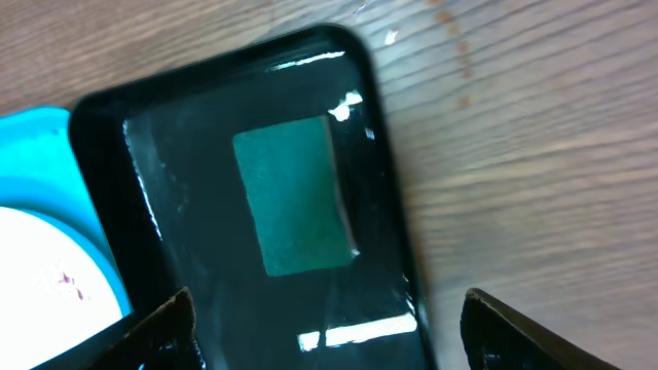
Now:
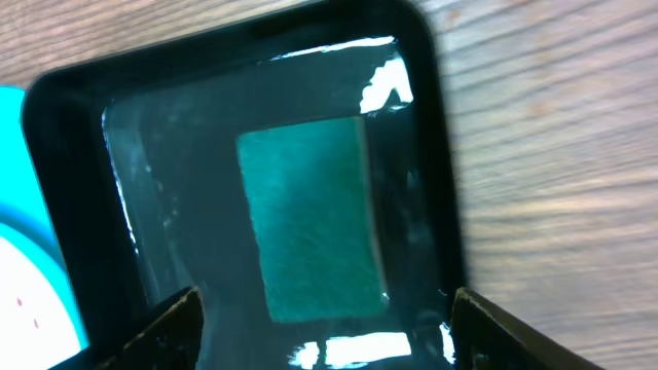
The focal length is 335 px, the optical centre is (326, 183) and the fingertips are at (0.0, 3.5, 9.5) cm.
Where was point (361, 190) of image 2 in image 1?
[330, 172]
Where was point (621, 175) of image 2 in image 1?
[528, 149]
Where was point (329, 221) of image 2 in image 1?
[305, 195]
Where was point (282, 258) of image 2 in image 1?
[272, 225]
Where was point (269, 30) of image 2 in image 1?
[253, 52]
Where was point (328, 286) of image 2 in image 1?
[308, 245]
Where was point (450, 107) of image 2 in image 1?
[395, 105]
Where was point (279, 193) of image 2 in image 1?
[266, 177]
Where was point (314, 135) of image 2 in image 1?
[290, 132]
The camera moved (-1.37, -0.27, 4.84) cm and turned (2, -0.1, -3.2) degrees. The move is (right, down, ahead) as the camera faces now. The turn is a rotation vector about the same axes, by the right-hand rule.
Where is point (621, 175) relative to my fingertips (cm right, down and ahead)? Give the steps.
Same point in image 1: (528, 149)
Lens distortion: small
Corrected for the turn = (528, 149) rotated by (-2, 0.1, 3.2) degrees = (530, 172)
Disparity in x = 530 - 621 = -91 px
Pixels from centre = 530 - 326 = 204 px
Depth = (focal length * move right - pixels from centre * move ahead) / disparity = (335 * (-1.37) - 204 * 4.84) / (-91) = (-458.95 - 987.36) / (-91) = -1446.31 / (-91) = 15.9 cm
Right of the camera ≈ 14.2 cm
Down from the camera ≈ -0.4 cm
Offset = (right, down, depth) - fingertips = (14.2, -0.4, 15.9) - (0.0, 3.5, 9.5) = (14.2, -3.9, 6.4) cm
Between the fingers? no
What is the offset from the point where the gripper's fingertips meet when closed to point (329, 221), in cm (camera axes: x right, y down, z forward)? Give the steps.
Same point in image 1: (305, 195)
Lens distortion: small
Corrected for the turn = (305, 195) rotated by (-2, 0.1, 3.2) degrees = (305, 206)
Disparity in x = 305 - 329 = -24 px
Pixels from centre = 305 - 326 = -21 px
Depth = (focal length * move right - pixels from centre * move ahead) / disparity = (335 * (-1.37) - (-21) * 4.84) / (-24) = (-458.95 - (-101.64)) / (-24) = -357.31 / (-24) = 14.9 cm
Right of the camera = (x - centre x) * depth / focal length = (329 - 326) * 14.9 / 335 = 0.1 cm
Down from the camera = (y - centre y) * depth / focal length = (221 - 183) * 14.9 / 335 = 1.7 cm
Offset = (right, down, depth) - fingertips = (0.1, 1.7, 14.9) - (0.0, 3.5, 9.5) = (0.1, -1.8, 5.4) cm
Between the fingers? no
